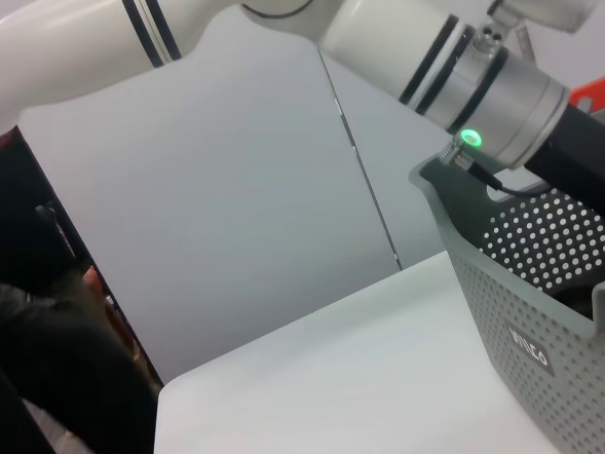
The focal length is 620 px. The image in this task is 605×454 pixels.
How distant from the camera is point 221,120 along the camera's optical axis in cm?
82.1

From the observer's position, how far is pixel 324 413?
23.08 inches

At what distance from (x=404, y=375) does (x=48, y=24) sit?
16.54 inches

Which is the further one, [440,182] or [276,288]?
[276,288]

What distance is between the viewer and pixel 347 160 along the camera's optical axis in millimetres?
843

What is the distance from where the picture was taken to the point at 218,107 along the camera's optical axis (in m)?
0.815

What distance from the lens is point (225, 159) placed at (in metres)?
0.838

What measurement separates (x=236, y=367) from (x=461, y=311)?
10.72 inches

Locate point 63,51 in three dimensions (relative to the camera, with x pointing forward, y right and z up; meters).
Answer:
(0.352, -0.132, 0.097)

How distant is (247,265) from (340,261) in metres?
0.134

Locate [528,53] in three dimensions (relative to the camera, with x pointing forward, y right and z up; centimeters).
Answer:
(80.4, 29.1, 22.3)

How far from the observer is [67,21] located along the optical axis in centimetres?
34.9

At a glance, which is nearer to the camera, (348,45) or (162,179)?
(348,45)

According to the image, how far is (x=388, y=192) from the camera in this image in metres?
0.859

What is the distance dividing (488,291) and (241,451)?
11.60 inches

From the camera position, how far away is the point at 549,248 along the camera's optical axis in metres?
0.568

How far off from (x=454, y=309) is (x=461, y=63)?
37.3 centimetres

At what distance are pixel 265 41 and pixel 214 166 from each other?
0.176 metres

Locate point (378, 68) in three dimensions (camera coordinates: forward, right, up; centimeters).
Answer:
(34.8, 4.2, 8.8)

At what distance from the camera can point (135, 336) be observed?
0.931 metres

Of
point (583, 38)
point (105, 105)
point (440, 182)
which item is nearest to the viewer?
point (440, 182)

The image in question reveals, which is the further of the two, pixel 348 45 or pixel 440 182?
pixel 440 182

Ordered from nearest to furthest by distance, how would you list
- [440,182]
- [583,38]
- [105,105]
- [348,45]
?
[348,45] < [440,182] < [583,38] < [105,105]
